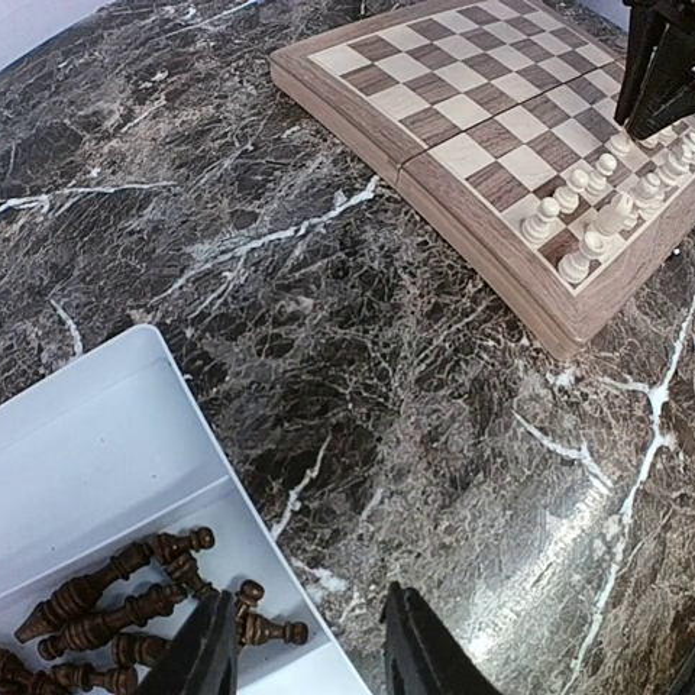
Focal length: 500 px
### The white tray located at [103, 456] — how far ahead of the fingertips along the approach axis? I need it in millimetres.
Roughly 127 millimetres

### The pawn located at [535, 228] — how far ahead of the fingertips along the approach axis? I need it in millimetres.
Roughly 188 millimetres

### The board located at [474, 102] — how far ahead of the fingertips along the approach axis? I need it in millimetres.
Roughly 275 millimetres

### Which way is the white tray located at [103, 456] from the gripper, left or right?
Left

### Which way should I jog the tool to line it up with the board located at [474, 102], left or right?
Right

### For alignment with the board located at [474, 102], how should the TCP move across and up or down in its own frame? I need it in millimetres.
Right: 114 millimetres / up: 120 millimetres

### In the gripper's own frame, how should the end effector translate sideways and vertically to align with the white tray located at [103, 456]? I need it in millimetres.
Left: 101 millimetres / down: 56 millimetres

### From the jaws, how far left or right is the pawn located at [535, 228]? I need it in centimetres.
Right: 12.5 centimetres

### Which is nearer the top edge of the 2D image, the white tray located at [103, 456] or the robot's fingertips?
The white tray located at [103, 456]

